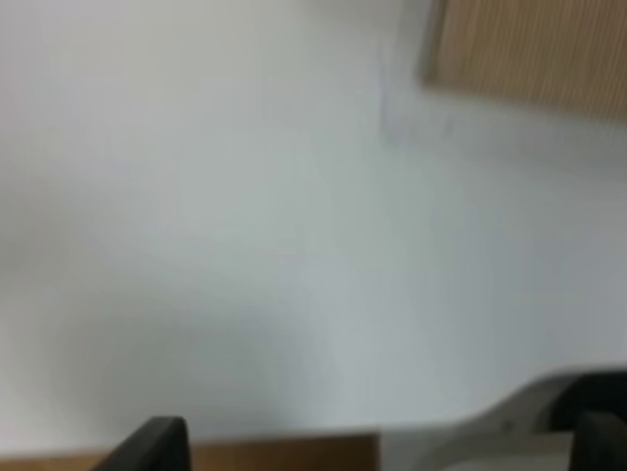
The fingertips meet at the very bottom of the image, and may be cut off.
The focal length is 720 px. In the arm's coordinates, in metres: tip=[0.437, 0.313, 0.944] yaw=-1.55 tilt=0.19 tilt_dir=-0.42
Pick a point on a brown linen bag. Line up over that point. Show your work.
Brown linen bag: at (587, 61)
Where the gripper would land: (324, 239)
Offset right in the image ≈ 0.112 m
Offset up in the image ≈ 0.081 m
Image right, in the arm's axes = (cos(yaw), sin(yaw)) = (cos(-1.55), sin(-1.55)) = (0.021, -1.000)
Image up, in the arm's axes = (-sin(yaw), cos(yaw)) = (1.000, 0.021)
Move = offset right × image right + offset up × image up = 0.112 × (0.021, -1.000) + 0.081 × (1.000, 0.021) = (0.083, -0.110) m
Goal = tip + move = (0.437, 0.313) + (0.083, -0.110) = (0.520, 0.203) m
Length of the move = √(0.083² + (-0.110)²) = 0.138 m
Lined up before the move (within 0.02 m)? 0.138 ≥ 0.02, so no
